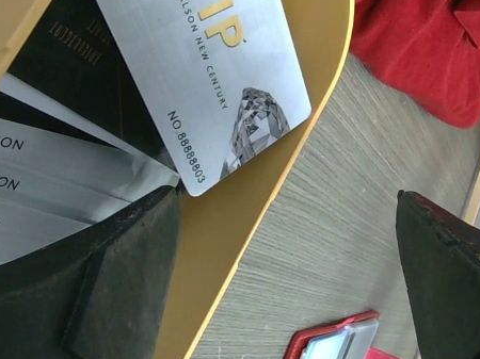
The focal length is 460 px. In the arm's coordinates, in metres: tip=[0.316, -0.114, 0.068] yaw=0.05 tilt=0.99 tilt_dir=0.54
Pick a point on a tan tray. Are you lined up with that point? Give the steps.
Tan tray: pixel (312, 44)
Where the gripper would land if lowered straight down: (235, 175)
Gap right in the image ≈ 0.040 m
Gap up in the image ≈ 0.039 m
Image right, in the arm's axes = (cos(yaw), sin(yaw)) = (cos(0.05), sin(0.05)) = (0.999, 0.050)
Image up, in the arm's axes = (-sin(yaw), cos(yaw)) = (-0.050, 0.999)
Move = gap right · image right + gap up · image up = 0.040 · (0.999, 0.050) + 0.039 · (-0.050, 0.999) = (0.038, 0.041) m
New position = tip + move = (0.316, -0.114) + (0.038, 0.041) = (0.354, -0.073) m
Length of the move = √(0.038² + 0.041²) = 0.056 m
Lined up (within 0.02 m)? 0.056 ≥ 0.02, so no
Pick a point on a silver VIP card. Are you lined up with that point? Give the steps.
Silver VIP card: pixel (195, 22)
Where the gripper would land if lowered straight down: (235, 175)
Gap right in the image ≈ -0.012 m
Gap up in the image ≈ 0.056 m
Image right, in the arm's axes = (cos(yaw), sin(yaw)) = (cos(0.05), sin(0.05)) = (0.999, 0.050)
Image up, in the arm's axes = (-sin(yaw), cos(yaw)) = (-0.050, 0.999)
Move = gap right · image right + gap up · image up = -0.012 · (0.999, 0.050) + 0.056 · (-0.050, 0.999) = (-0.015, 0.055) m
New position = tip + move = (0.316, -0.114) + (-0.015, 0.055) = (0.301, -0.059) m
Length of the move = √((-0.015)² + 0.055²) = 0.057 m
Lined up (within 0.02 m)? 0.057 ≥ 0.02, so no
